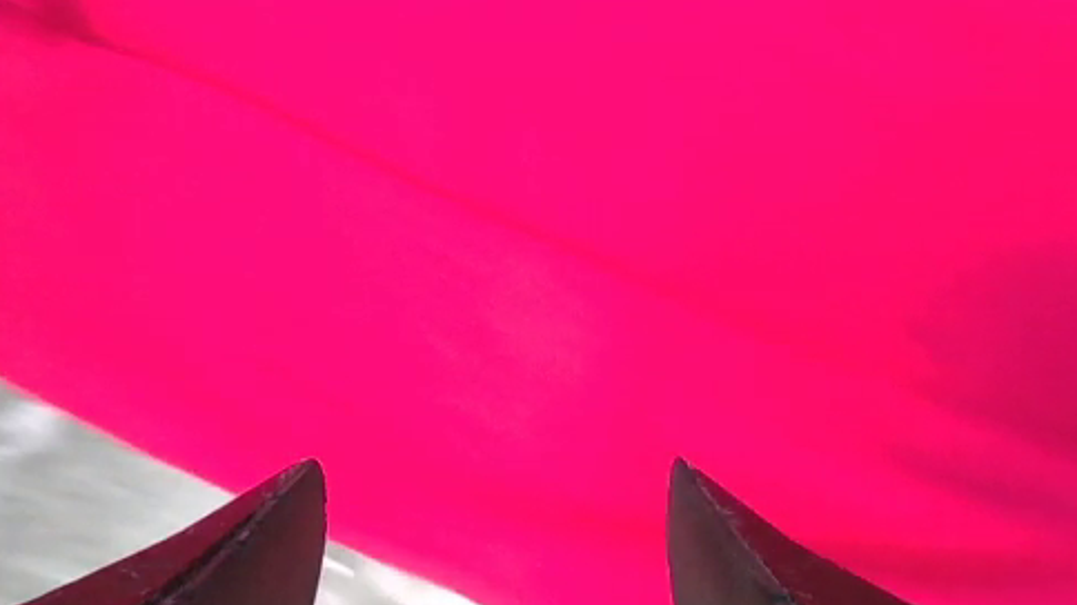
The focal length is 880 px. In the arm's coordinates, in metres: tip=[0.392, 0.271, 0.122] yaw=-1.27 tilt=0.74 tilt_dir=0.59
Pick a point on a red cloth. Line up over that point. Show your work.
Red cloth: pixel (572, 114)
Spot straight below the gripper: (602, 378)
Offset right in the picture ≈ -0.009 m
Offset up in the picture ≈ 0.073 m
Picture right, in the arm's axes = (cos(yaw), sin(yaw)) = (cos(-1.27), sin(-1.27)) = (0.296, -0.955)
Picture up, in the arm's axes = (-sin(yaw), cos(yaw)) = (0.955, 0.296)
Move = offset right * picture right + offset up * picture up = -0.009 * (0.296, -0.955) + 0.073 * (0.955, 0.296) = (0.067, 0.030) m
Goal = tip + move = (0.392, 0.271) + (0.067, 0.030) = (0.459, 0.301) m
Distance to move = sqrt(0.067^2 + 0.030^2) = 0.073 m
Lined up before moving (within 0.02 m)? 0.073 >= 0.02, so no
